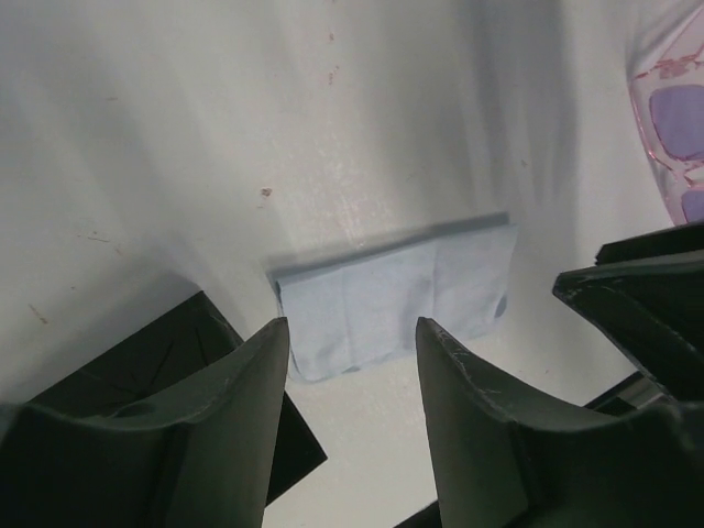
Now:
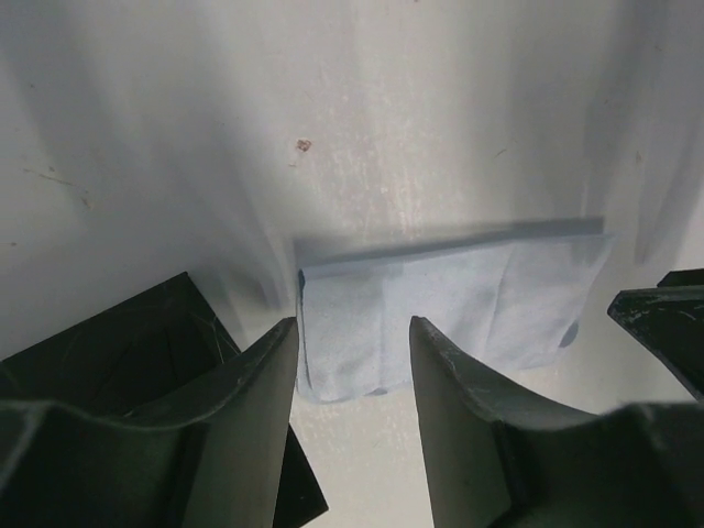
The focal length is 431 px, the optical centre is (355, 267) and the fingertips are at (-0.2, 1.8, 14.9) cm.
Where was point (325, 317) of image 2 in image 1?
[300, 314]
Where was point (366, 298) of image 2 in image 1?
[330, 296]
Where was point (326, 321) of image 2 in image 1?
[302, 318]
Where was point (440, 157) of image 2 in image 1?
[367, 186]
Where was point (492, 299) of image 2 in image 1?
[429, 286]
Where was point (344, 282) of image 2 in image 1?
[311, 286]
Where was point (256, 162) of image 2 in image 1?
[234, 208]
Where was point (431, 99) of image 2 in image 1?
[353, 146]
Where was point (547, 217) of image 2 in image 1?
[458, 218]
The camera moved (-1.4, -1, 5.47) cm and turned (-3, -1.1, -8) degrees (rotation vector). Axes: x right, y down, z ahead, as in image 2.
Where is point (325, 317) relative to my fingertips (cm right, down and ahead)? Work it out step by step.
In image 1: (300, 314)
Lens distortion: small
Corrected for the turn = (300, 314) rotated by (3, 1.1, 8) degrees = (304, 284)
Shift in y = 284 - 317 = -33 px
Pixels from centre = 284 - 267 = 17 px
Depth = (focal length × move down - pixels from centre × move ahead) / shift = (431 × (-1) - 17 × 5.47) / (-33) = (-431 - 92.99) / (-33) = -523.99 / (-33) = 15.9 cm
Right of the camera = (x - centre x) × depth / focal length = (325 - 355) × 15.9 / 431 = -1.1 cm
Down from the camera = (y - centre y) × depth / focal length = (317 - 267) × 15.9 / 431 = 1.8 cm
From the fingertips = (right, down, depth) - fingertips = (-1.1, 1.8, 15.9) - (-0.2, 1.8, 14.9) = (-0.9, 0.0, 1.0) cm
Between the fingers? maybe
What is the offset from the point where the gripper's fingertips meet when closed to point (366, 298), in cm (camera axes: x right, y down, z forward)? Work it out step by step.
In image 1: (330, 296)
Lens distortion: small
Corrected for the turn = (330, 296) rotated by (3, 1.1, 8) degrees = (336, 270)
Shift in x = 336 - 366 = -30 px
Pixels from centre = 336 - 355 = -19 px
Depth = (focal length × move right - pixels from centre × move ahead) / shift = (431 × (-1.4) - (-19) × 5.47) / (-30) = (-603.4 - (-103.93)) / (-30) = -499.47 / (-30) = 16.6 cm
Right of the camera = (x - centre x) × depth / focal length = (366 - 355) × 16.6 / 431 = 0.4 cm
Down from the camera = (y - centre y) × depth / focal length = (298 - 267) × 16.6 / 431 = 1.2 cm
From the fingertips = (right, down, depth) - fingertips = (0.4, 1.2, 16.6) - (-0.2, 1.8, 14.9) = (0.6, -0.6, 1.7) cm
Between the fingers? maybe
